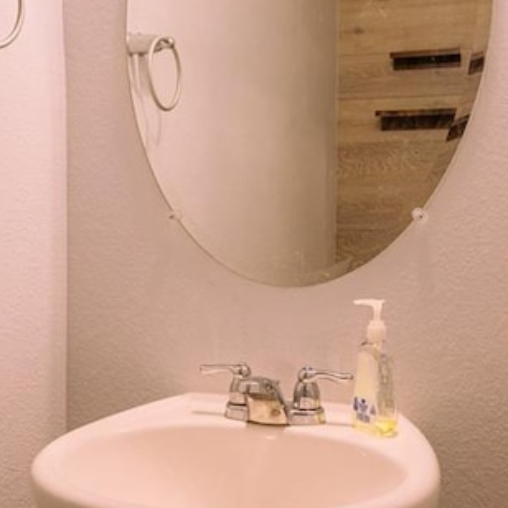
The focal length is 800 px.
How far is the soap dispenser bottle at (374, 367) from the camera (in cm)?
110.4
